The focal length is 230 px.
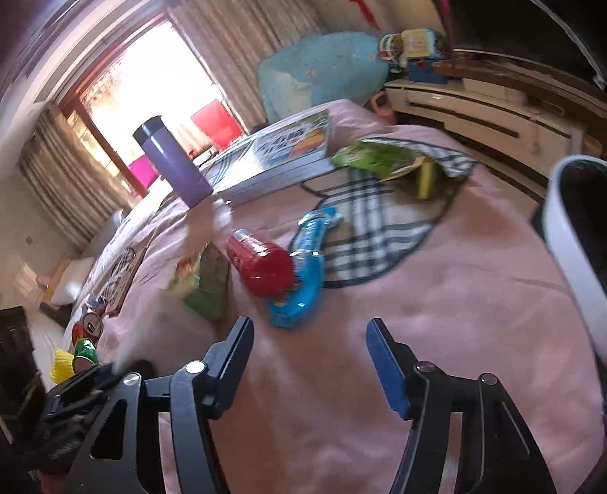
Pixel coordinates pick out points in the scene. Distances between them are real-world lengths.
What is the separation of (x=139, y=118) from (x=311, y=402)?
150.72 inches

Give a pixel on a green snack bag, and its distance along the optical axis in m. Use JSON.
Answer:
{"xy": [379, 160], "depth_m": 0.186}

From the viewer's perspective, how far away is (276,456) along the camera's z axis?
0.096 meters

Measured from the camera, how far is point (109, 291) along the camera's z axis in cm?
39.6

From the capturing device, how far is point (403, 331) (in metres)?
0.115

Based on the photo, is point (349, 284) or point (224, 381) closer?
point (224, 381)

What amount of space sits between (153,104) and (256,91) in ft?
6.031

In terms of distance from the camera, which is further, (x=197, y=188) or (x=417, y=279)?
(x=197, y=188)

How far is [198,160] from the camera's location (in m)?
3.055

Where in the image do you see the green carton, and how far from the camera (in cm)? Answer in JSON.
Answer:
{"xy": [201, 285], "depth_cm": 16.0}

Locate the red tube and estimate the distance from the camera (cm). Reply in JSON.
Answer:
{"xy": [262, 266], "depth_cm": 14.5}

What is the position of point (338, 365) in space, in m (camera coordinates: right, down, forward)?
(0.017, 0.058, 0.119)

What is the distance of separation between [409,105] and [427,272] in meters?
1.427

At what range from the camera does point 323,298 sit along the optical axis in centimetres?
15.3

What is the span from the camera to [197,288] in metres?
0.155

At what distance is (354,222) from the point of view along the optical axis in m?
0.184

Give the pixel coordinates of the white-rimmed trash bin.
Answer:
(569, 236)

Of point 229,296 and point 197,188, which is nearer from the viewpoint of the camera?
point 229,296

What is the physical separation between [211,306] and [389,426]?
146 millimetres

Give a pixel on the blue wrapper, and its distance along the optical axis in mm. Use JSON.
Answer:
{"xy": [304, 266], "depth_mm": 160}

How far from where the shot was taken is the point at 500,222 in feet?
0.378

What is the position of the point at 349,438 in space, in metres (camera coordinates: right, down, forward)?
(0.021, 0.088, 0.090)
